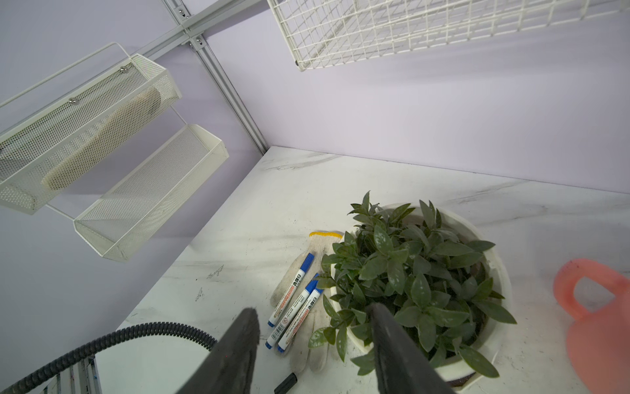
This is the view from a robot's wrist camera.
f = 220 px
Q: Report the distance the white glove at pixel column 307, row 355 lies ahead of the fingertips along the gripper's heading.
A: 0.138 m
